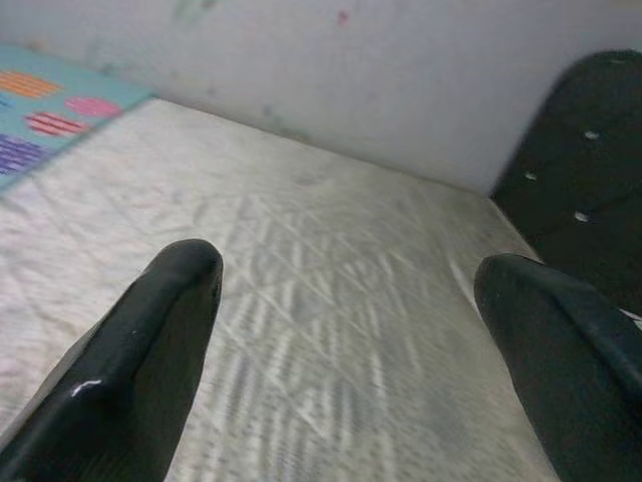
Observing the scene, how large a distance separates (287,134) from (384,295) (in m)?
0.756

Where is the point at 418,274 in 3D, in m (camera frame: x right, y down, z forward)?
(0.199, 0.075, 0.884)

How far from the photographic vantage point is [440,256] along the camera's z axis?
3.224ft

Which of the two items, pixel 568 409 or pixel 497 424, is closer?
pixel 568 409

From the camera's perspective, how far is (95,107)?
1028mm

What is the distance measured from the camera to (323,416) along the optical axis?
20.40 inches

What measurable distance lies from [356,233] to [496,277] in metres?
0.847

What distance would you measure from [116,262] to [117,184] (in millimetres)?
243

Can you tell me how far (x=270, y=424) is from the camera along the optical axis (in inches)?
19.11

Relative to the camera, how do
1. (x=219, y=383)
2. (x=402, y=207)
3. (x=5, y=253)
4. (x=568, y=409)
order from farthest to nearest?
(x=402, y=207) → (x=5, y=253) → (x=219, y=383) → (x=568, y=409)

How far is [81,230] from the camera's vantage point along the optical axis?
2.168 ft

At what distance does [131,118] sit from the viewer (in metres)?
1.056

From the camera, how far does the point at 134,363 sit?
60 mm

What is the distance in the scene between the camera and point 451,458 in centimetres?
52.9

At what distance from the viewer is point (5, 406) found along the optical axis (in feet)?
1.357

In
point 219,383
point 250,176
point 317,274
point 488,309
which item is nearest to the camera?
point 488,309

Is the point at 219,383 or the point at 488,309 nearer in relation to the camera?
the point at 488,309

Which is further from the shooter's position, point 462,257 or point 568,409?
point 462,257

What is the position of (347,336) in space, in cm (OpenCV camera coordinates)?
(3.3, 15.4, 65.1)

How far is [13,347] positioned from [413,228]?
2.776 feet

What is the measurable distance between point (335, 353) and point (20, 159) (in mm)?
686

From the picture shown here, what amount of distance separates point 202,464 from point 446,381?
1.276 ft

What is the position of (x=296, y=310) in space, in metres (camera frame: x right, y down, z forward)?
(-0.049, 0.115, 0.663)
